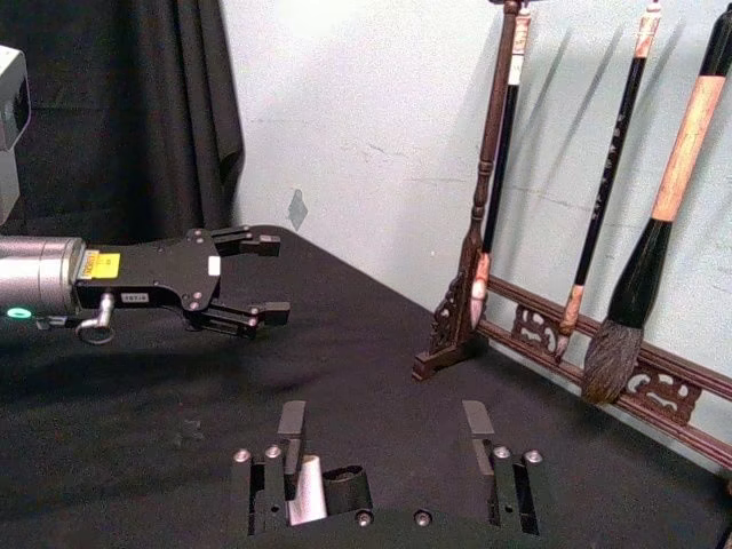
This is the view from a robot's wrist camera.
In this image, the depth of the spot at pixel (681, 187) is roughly 10.4 in.
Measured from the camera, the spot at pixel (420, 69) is 20.0 in away.
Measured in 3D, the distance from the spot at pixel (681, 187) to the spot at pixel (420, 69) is 12.9 in.
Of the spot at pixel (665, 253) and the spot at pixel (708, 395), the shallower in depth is the spot at pixel (665, 253).
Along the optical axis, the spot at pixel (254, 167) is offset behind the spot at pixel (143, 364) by 18.3 in.
